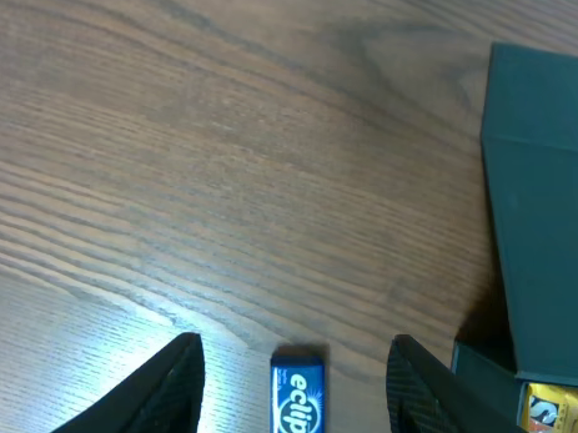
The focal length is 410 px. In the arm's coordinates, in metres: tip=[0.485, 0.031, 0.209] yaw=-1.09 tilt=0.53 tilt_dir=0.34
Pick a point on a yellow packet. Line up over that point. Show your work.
Yellow packet: at (566, 411)
Going straight down, the gripper lands at: (268, 273)
Error right in the picture ≈ 0.190 m
Error up in the picture ≈ -0.083 m
Picture right, in the arm's axes = (cos(yaw), sin(yaw)) = (cos(-1.09), sin(-1.09)) = (0.462, -0.887)
Picture up, in the arm's axes = (-sin(yaw), cos(yaw)) = (0.887, 0.462)
Move = error right × picture right + error up × picture up = 0.190 × (0.462, -0.887) + (-0.083) × (0.887, 0.462) = (0.014, -0.207) m
Goal = tip + move = (0.485, 0.031) + (0.014, -0.207) = (0.499, -0.176) m
Distance to move = √(0.014² + (-0.207)²) = 0.207 m
Lined up before moving (within 0.02 m)? 0.207 ≥ 0.02, so no
